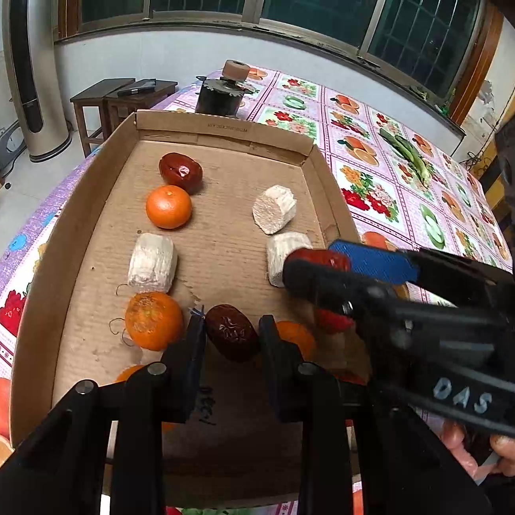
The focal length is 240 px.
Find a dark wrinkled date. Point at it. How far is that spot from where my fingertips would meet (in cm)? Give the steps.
Where the fingertips would meet: at (230, 323), depth ≈ 13.1 cm
Dark wrinkled date: at (231, 337), depth ≈ 11.2 cm
Forward = object depth - fingertip depth = 11.2 - 13.1 = -1.9 cm
Right of the fingertips ≈ 0.1 cm
Down from the fingertips ≈ 0.2 cm
Straight-line distance = sqrt(forward^2 + right^2 + down^2) = sqrt((-1.9)^2 + 0.1^2 + 0.2^2) = 1.9 cm
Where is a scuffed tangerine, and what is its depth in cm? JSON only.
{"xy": [153, 321], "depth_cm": 11.5}
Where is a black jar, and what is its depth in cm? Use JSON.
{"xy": [222, 97], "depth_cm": 25.6}
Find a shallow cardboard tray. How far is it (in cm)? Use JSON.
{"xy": [45, 277], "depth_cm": 11.3}
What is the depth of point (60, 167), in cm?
128.5
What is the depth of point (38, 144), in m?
1.218
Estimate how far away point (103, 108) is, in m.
1.013
